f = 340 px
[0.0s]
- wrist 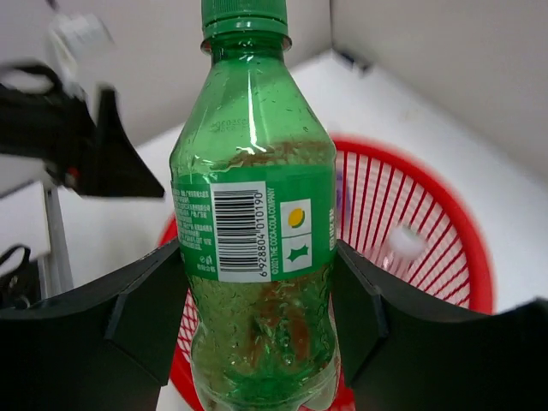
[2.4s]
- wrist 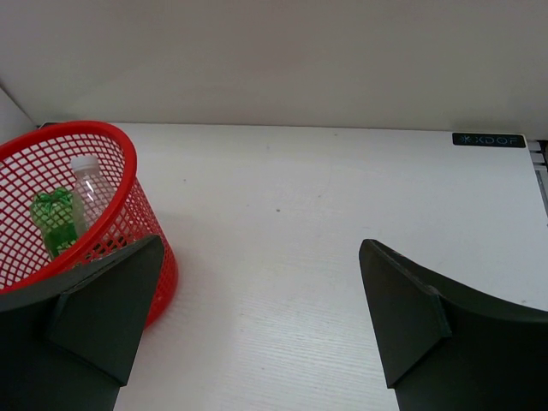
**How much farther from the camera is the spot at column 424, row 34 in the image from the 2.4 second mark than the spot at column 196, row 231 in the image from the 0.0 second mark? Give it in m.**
0.378

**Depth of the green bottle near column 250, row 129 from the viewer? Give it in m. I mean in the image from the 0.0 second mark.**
0.104

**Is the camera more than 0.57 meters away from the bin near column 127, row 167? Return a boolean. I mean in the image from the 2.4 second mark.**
false

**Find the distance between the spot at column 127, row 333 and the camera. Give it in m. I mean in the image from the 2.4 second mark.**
0.119

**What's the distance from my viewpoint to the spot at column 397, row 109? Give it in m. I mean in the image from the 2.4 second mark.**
0.596

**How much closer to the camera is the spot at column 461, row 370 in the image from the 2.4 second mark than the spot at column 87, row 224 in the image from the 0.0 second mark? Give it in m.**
0.544

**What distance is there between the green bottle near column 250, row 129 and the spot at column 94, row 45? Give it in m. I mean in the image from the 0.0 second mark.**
0.312

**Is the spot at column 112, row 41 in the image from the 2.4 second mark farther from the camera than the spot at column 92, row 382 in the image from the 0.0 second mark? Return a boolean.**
true

